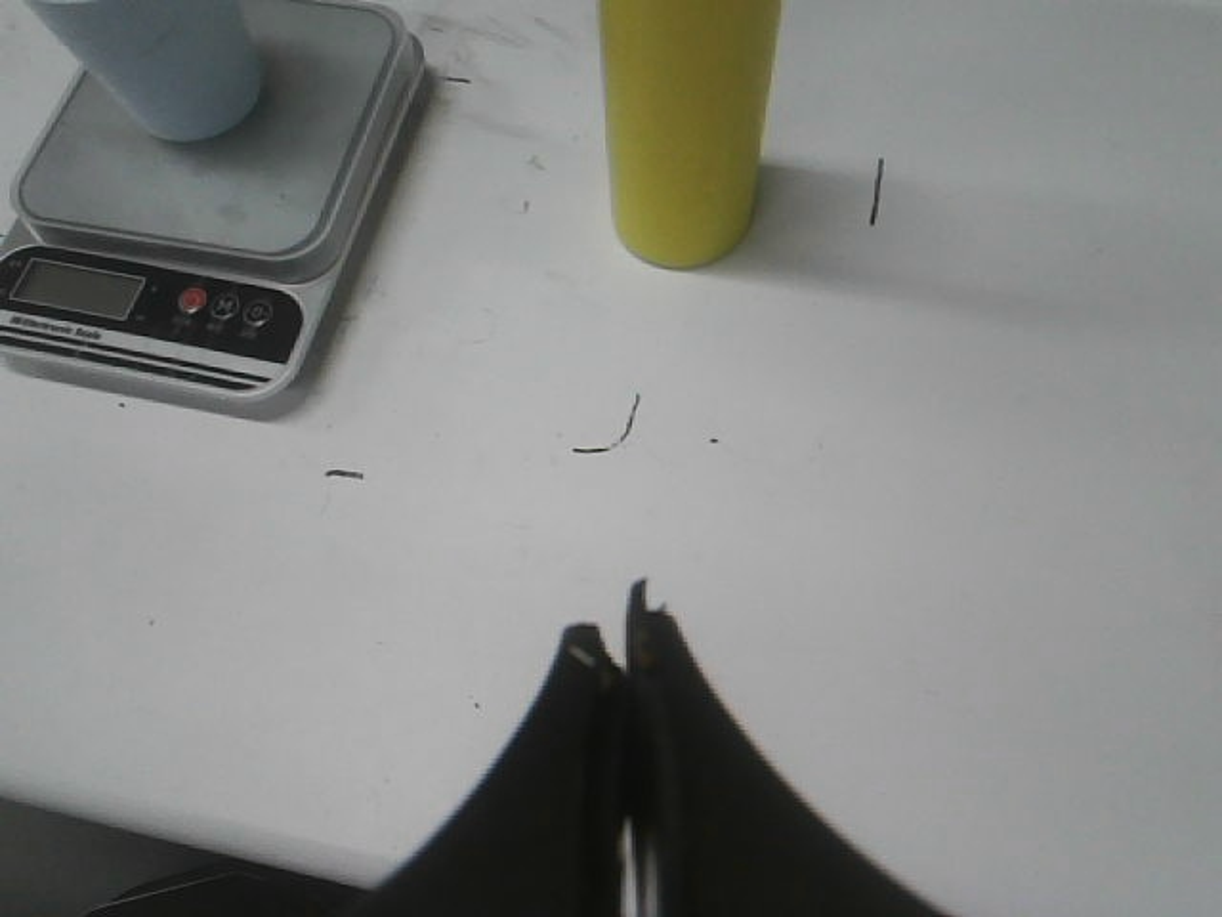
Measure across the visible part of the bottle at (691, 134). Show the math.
Real size ≈ 6.0 cm
Opposite edges: (606, 134), (764, 134)
Apparent size = 764 − 606 = 158 px
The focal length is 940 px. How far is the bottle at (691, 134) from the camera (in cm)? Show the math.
Depth = focal length × real size / apparent size = 940 × 6.0 / 158 = 35.7 cm
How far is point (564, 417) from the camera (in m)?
0.383
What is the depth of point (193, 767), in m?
0.330
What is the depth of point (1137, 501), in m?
0.355
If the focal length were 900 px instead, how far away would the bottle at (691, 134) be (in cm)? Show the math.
Depth = focal length × real size / apparent size = 900 × 6.0 / 158 = 34.2 cm
